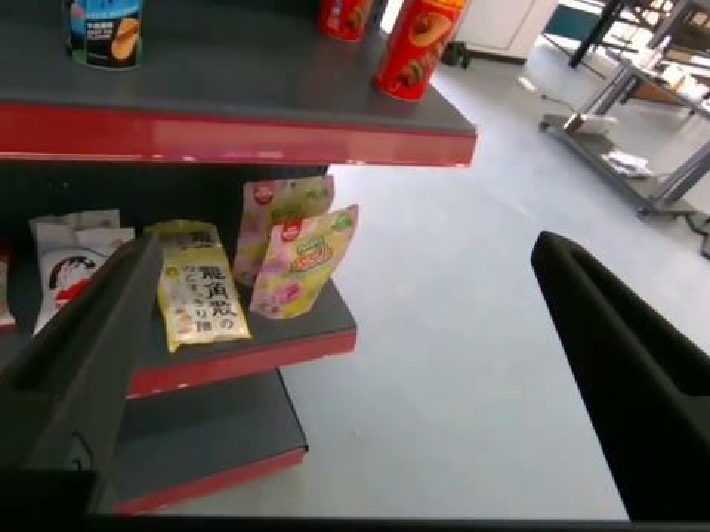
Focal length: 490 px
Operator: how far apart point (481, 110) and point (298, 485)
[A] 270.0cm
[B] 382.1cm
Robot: A
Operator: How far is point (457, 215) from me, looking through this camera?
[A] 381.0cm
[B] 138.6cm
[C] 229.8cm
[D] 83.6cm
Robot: C
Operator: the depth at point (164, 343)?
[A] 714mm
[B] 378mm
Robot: A
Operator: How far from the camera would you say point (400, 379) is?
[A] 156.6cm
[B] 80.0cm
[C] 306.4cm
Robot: A
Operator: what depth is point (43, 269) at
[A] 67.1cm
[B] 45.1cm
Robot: A
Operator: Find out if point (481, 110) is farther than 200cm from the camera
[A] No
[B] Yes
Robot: B
